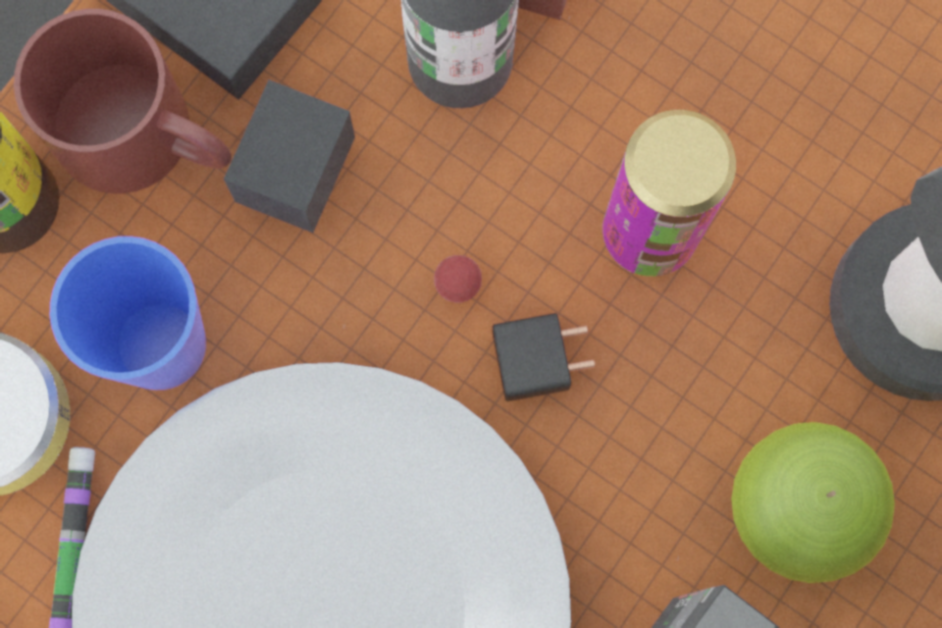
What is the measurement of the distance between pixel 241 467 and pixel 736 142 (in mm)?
328

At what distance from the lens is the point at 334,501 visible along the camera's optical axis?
2.837 feet

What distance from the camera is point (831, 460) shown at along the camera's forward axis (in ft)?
2.630

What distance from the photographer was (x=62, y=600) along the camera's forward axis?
0.845 meters

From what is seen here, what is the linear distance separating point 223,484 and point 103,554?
7.1cm

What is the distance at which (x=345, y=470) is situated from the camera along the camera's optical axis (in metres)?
0.868

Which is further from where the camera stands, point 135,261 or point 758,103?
point 758,103

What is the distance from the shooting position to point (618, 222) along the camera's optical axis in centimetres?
83.4

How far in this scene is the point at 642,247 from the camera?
32.95 inches

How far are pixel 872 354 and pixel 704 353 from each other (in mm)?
91

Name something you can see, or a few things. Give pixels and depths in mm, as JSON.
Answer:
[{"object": "ball", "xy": [457, 279], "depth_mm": 868}, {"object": "block", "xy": [290, 156], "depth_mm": 861}]

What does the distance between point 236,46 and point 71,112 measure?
10.5 cm

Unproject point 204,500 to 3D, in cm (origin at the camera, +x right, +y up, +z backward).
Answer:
(-14.2, -9.9, -86.1)

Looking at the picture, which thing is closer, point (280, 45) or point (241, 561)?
point (241, 561)

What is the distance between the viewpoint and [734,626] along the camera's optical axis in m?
0.685

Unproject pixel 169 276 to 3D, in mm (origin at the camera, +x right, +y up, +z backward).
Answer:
(-154, 19, -829)

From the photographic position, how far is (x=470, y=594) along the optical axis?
854mm

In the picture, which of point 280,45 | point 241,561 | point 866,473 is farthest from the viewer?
point 280,45
